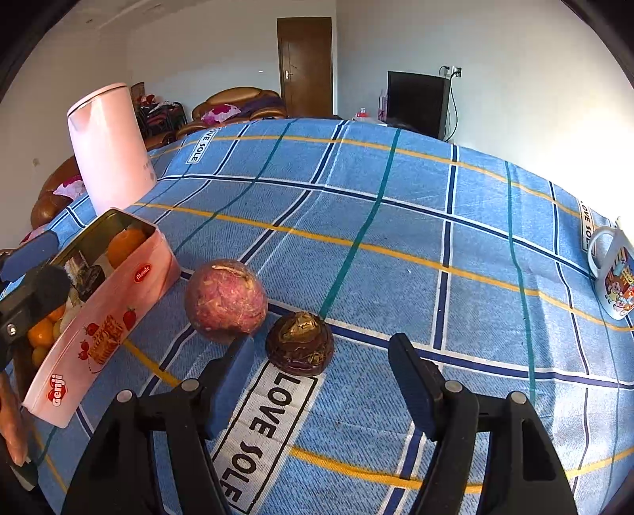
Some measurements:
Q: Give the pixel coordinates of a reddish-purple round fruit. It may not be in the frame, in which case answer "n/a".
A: (226, 299)
